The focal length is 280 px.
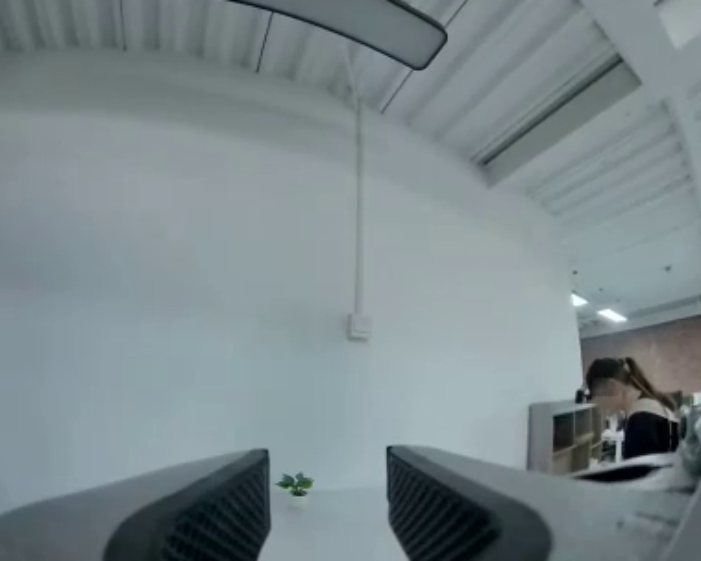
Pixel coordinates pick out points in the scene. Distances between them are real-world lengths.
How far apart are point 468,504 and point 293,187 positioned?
1.144 m

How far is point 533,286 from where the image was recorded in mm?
1693

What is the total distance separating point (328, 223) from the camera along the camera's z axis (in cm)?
110.5

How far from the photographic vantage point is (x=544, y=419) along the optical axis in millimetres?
1243

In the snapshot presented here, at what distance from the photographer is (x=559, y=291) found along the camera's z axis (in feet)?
6.157

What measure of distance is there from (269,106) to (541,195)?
2.101 metres

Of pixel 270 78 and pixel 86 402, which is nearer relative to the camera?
pixel 86 402

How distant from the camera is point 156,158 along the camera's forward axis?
2.841 feet

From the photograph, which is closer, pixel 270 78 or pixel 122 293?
pixel 122 293

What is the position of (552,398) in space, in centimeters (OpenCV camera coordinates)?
(127.6, 70.9, 147.5)

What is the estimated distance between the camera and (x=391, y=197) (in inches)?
51.77

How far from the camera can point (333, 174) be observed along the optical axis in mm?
1203

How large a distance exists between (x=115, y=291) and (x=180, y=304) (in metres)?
0.212

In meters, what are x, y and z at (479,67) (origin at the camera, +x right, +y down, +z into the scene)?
(0.667, -1.072, 1.186)

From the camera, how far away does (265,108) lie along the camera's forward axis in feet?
3.833

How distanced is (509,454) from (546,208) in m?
2.001

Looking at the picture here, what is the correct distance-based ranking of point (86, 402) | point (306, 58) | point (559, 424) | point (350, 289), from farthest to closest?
point (559, 424) → point (306, 58) → point (350, 289) → point (86, 402)

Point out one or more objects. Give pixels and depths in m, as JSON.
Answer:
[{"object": "green plant", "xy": [293, 484], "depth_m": 0.660}]
